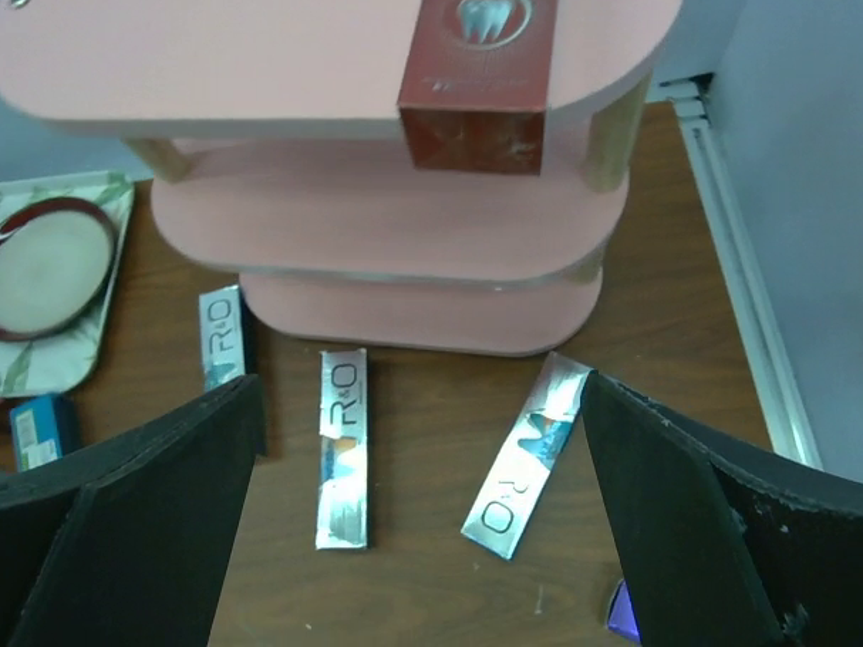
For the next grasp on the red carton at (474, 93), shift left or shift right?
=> right
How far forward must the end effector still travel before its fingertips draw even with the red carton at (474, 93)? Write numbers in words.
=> one hundred eleven millimetres
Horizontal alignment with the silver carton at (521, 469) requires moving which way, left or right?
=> right
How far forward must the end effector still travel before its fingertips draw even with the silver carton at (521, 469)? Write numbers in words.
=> one hundred thirty millimetres
